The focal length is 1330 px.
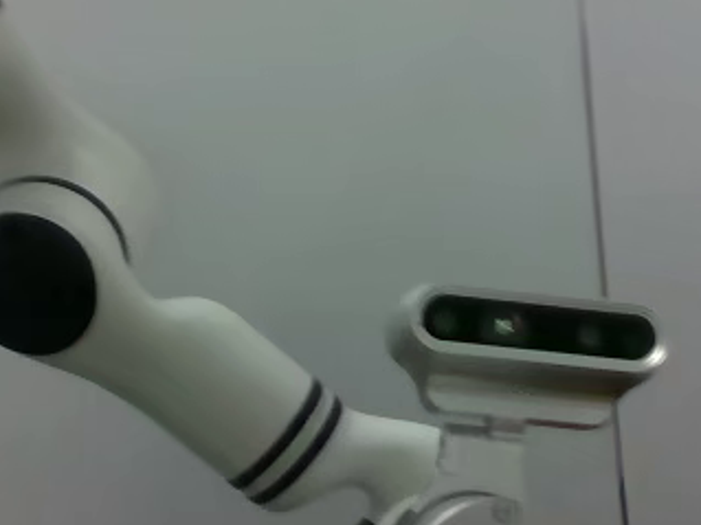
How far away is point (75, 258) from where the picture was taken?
0.473 m

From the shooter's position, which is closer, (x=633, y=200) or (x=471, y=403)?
(x=471, y=403)

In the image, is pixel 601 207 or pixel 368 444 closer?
pixel 368 444

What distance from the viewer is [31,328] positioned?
477 mm

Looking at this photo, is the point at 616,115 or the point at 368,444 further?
the point at 616,115

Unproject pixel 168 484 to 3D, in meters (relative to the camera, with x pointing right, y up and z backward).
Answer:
(-0.107, -0.130, -0.777)

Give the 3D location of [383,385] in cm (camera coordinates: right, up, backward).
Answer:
(1.9, -7.2, -77.6)

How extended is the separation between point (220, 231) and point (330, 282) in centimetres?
7.1

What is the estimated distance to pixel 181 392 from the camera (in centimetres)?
50.2

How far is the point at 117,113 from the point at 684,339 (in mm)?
356

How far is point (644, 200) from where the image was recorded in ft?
2.555

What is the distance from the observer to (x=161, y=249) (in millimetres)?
774

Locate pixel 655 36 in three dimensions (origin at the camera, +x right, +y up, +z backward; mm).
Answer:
(178, 132, -779)

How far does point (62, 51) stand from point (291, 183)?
153 millimetres

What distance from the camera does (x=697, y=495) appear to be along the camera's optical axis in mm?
779

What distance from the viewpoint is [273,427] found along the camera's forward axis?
51.3 centimetres

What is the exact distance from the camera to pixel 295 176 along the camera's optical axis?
2.542 ft

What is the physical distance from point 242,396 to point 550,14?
36.9 cm

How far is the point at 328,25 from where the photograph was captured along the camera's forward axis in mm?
776

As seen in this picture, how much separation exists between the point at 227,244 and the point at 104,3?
0.157 m

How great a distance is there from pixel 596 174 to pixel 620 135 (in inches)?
1.07
